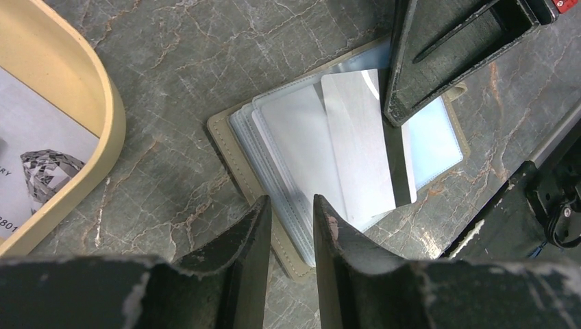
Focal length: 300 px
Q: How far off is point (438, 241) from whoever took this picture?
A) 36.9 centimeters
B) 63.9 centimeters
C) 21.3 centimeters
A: C
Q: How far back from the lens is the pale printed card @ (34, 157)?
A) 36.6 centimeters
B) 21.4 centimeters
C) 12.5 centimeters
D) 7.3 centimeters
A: C
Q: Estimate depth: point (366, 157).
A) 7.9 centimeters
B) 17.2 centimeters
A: B
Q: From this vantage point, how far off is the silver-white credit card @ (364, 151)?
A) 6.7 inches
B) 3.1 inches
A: A
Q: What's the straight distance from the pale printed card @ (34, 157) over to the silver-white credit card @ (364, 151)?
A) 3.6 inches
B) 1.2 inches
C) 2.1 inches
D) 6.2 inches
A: D
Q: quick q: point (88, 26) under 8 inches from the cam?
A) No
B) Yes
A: B
